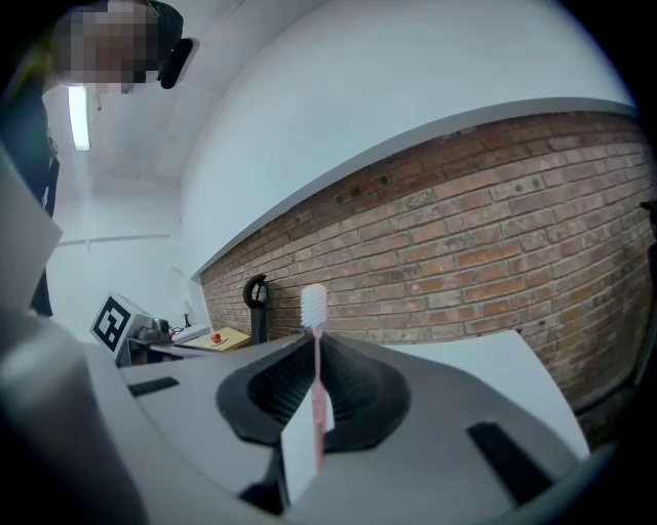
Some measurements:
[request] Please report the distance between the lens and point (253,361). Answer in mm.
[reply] 67
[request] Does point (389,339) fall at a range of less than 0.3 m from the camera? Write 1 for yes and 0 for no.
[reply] 0
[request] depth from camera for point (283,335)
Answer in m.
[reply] 0.893
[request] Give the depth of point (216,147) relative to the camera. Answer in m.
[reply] 0.967
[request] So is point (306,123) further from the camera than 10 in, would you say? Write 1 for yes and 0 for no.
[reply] 1
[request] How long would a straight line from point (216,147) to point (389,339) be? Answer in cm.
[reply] 178.5
